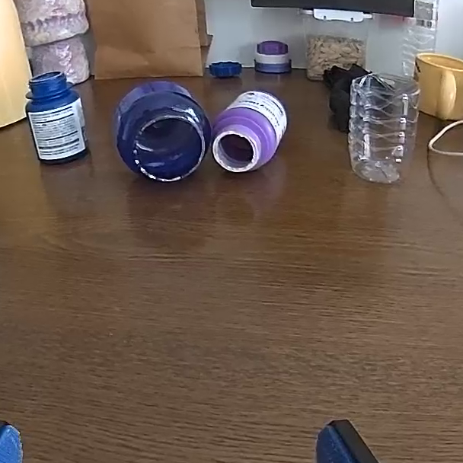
Does moving the yellow mug leftward, as the camera sees it, eat into the gap between it and the upright blue bottle at x=57, y=119?
=> Yes
Suppose the purple bottle at x=251, y=131 is moved to where the yellow mug now sits. Which way does it go in the image, left or right?
=> Right
